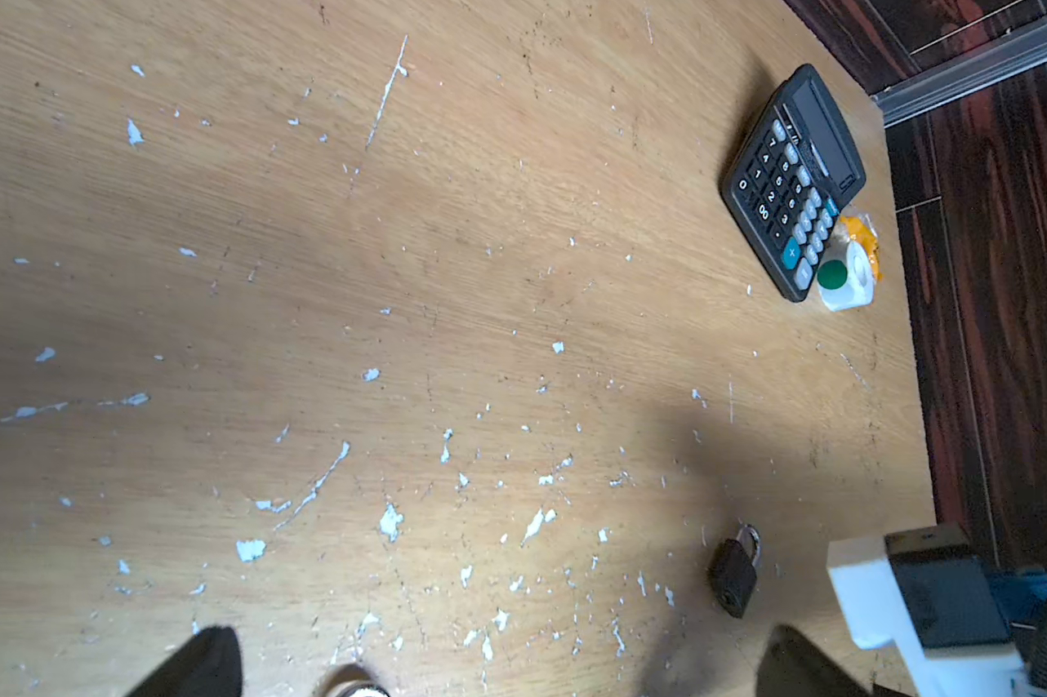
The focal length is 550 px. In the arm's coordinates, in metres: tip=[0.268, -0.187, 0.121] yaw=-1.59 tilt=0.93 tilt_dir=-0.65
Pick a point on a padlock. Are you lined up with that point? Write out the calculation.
Padlock: at (731, 574)
Going straight down, the gripper lands at: (270, 584)
Gap right in the image ≈ 0.259 m
Gap up in the image ≈ -0.017 m
Image right, in the arm's axes = (cos(yaw), sin(yaw)) = (cos(-1.59), sin(-1.59)) = (-0.019, -1.000)
Image up, in the arm's axes = (-sin(yaw), cos(yaw)) = (1.000, -0.019)
Move = gap right · image right + gap up · image up = 0.259 · (-0.019, -1.000) + (-0.017) · (1.000, -0.019) = (-0.022, -0.259) m
New position = tip + move = (0.268, -0.187) + (-0.022, -0.259) = (0.246, -0.446) m
Length of the move = √((-0.022)² + (-0.259)²) = 0.260 m
Lined up (within 0.02 m)? 0.260 ≥ 0.02, so no
